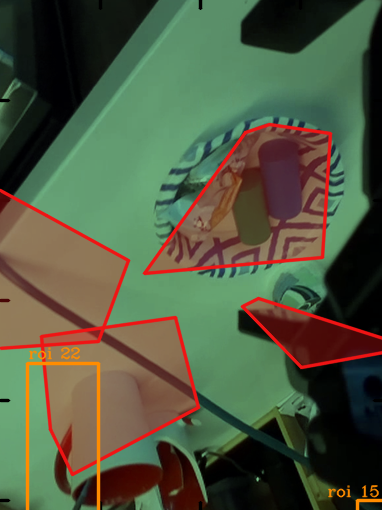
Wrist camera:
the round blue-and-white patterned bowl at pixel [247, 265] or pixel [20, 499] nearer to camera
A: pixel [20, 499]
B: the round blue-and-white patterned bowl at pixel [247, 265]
B
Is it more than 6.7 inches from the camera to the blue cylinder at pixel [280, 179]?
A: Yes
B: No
A
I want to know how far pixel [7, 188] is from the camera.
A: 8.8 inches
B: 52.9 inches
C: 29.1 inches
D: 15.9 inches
D
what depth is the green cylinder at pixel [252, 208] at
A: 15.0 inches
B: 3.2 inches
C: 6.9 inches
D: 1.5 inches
A
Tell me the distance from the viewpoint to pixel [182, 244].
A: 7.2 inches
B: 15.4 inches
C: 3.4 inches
B
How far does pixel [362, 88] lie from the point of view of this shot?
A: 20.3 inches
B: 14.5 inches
B
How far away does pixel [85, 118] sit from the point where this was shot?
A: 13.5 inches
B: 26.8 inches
A
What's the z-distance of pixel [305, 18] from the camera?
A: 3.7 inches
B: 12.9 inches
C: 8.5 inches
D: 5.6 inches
D
